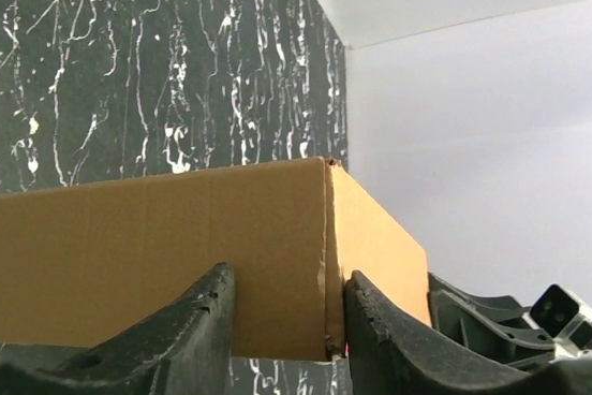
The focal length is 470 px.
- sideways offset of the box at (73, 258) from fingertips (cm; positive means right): -8.0
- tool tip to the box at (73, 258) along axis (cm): 1.7
